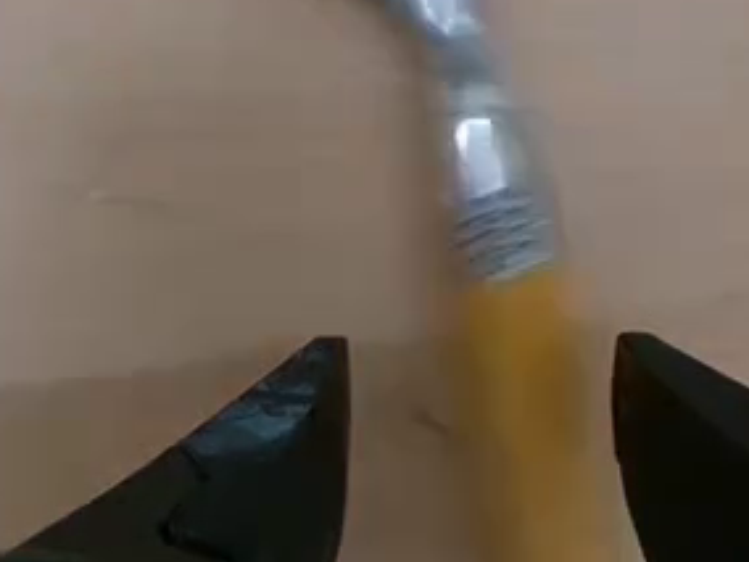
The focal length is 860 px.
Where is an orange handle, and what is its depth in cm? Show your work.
Location: (552, 534)
Opposite edges: (484, 494), (596, 477)
Size in the image = √((596 − 484)² + (494 − 477)²) = 113 px
Physical size ≈ 1.6 cm
Depth = focal length × physical size ÷ size in the image = 860 × 1.6 ÷ 113 = 12.2 cm
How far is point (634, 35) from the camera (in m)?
0.116
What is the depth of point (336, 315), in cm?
10.8
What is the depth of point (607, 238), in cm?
11.7
